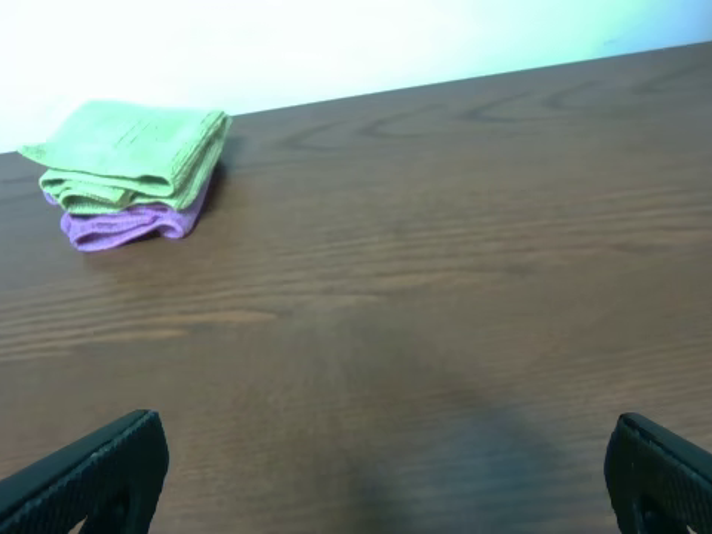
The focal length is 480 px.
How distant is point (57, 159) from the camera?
1.289 ft

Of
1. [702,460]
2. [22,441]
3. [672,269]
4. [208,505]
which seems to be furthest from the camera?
[672,269]

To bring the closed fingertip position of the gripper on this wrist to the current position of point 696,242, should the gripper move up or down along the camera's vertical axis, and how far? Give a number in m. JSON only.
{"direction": "up", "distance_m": 0.051}

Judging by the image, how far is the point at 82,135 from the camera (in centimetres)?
42.3

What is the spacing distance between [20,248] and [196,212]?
164mm

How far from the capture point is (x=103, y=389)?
304mm

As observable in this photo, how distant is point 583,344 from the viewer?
10.90 inches

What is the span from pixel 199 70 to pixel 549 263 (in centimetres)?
47.4

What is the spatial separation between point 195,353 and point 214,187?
209mm

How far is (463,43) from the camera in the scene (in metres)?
0.585

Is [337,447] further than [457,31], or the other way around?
[457,31]

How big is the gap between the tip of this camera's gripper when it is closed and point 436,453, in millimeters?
163

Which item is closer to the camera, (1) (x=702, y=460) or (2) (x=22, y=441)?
(1) (x=702, y=460)

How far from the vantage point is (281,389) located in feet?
0.936

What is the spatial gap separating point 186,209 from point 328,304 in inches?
6.45

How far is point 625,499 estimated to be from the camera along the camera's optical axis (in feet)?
0.281

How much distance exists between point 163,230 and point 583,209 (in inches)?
13.60

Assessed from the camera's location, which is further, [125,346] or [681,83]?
[681,83]

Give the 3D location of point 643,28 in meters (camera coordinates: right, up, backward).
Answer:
(0.363, 0.301, -0.585)

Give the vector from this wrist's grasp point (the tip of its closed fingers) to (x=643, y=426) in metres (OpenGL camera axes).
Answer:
(0.047, 0.006, 0.013)

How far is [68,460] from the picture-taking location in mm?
73

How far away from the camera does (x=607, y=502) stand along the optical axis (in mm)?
212

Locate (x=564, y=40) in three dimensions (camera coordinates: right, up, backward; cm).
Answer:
(26.2, 28.4, -58.8)

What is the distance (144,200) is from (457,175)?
0.265 meters

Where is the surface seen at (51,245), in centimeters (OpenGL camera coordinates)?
(-26.8, 1.9, -43.6)

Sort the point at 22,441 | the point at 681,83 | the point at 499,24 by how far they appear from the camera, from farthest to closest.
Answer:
1. the point at 499,24
2. the point at 681,83
3. the point at 22,441

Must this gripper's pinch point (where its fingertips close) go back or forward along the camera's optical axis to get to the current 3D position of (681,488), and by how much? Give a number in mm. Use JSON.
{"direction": "back", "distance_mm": 26}
